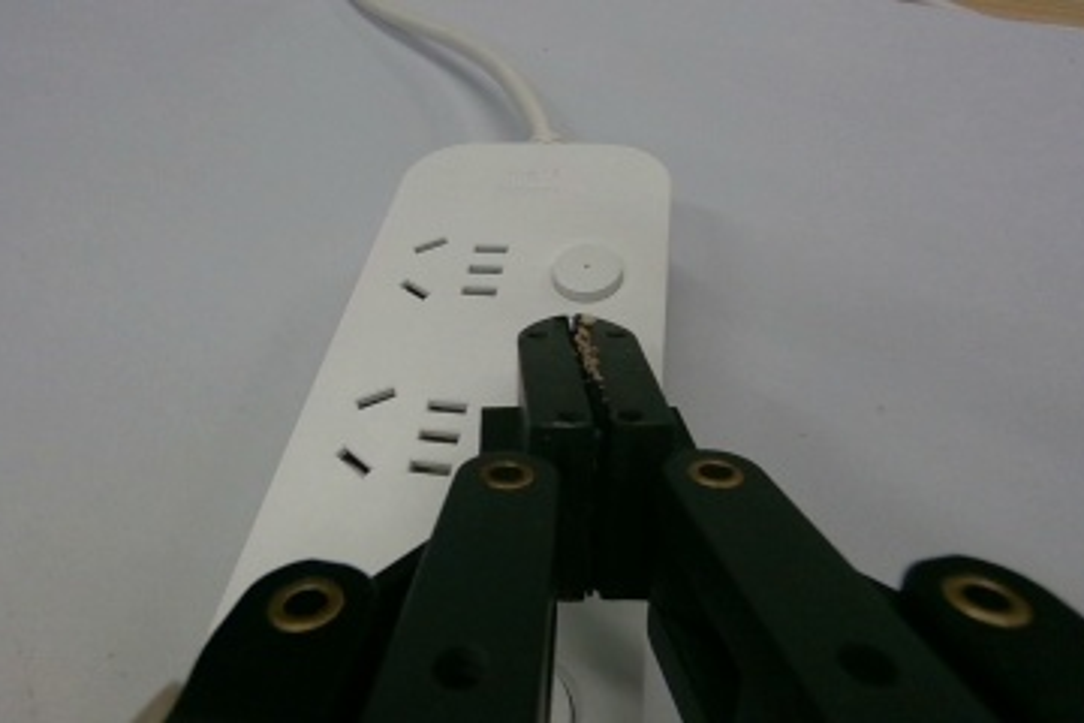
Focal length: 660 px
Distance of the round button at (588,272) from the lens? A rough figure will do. 5 in
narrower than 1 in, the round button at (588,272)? yes
